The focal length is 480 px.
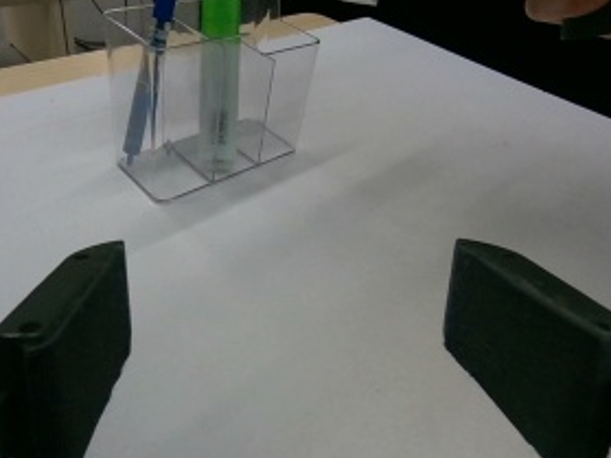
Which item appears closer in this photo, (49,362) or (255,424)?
(49,362)

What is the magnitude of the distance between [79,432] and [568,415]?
2.93 inches

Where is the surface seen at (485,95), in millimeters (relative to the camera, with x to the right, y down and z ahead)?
(186, -140, 523)

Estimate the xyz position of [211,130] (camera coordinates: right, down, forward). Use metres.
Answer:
(-0.058, -0.061, 0.290)

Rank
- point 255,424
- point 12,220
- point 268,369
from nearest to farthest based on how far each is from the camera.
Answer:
point 255,424
point 268,369
point 12,220

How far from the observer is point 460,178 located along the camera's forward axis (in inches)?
15.28

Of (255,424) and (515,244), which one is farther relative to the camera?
(515,244)

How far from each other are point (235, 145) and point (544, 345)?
262 millimetres

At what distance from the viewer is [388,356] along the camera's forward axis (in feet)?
0.800

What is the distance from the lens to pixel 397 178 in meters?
0.372

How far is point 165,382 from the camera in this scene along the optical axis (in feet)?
0.678

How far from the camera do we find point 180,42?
29.2 cm

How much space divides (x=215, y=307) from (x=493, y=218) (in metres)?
0.216

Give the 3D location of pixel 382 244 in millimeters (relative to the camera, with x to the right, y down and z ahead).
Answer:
(47, 10, 309)

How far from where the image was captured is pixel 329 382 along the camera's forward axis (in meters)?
0.225

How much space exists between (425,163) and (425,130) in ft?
0.189

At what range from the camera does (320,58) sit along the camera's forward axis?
53.0 centimetres

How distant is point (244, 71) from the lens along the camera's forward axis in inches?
11.07

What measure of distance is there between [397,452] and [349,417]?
0.079ft

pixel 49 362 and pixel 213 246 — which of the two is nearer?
pixel 49 362

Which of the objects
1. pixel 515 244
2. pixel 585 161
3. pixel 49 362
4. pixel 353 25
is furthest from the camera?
pixel 353 25

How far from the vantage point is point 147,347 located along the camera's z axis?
218 millimetres

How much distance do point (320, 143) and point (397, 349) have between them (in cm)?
19.7
